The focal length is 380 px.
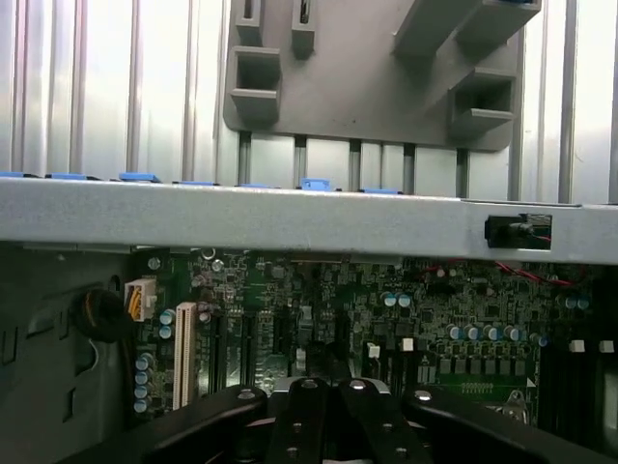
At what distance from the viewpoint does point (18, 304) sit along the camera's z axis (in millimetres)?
152

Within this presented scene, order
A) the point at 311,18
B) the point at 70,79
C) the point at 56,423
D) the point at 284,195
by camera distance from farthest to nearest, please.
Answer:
the point at 70,79 → the point at 311,18 → the point at 56,423 → the point at 284,195

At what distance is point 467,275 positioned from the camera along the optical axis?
0.849 ft

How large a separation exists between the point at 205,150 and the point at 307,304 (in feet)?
0.43

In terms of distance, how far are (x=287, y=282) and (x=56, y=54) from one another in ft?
0.75

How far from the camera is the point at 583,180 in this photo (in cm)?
28.3

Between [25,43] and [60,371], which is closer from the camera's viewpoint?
[60,371]

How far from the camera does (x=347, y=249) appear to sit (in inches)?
4.09

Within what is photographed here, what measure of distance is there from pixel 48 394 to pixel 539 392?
296mm

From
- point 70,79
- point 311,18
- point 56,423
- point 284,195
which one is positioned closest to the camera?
point 284,195

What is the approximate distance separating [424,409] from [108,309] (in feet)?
0.56

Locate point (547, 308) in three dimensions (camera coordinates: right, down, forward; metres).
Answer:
(0.166, 0.050, 0.261)

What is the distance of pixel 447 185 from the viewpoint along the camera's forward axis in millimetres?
279

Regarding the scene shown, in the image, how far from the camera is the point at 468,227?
4.18 inches

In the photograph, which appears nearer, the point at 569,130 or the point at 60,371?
the point at 60,371

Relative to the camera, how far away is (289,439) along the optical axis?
80 millimetres

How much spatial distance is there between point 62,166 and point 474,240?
0.28 metres

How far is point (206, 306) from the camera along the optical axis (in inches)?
9.54

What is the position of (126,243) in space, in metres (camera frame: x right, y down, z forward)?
(-0.049, 0.002, 0.102)

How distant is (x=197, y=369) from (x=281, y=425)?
0.18 m

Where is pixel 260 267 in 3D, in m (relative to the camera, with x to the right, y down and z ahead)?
(-0.032, 0.020, 0.254)

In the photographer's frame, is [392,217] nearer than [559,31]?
Yes

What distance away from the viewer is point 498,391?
0.26 meters
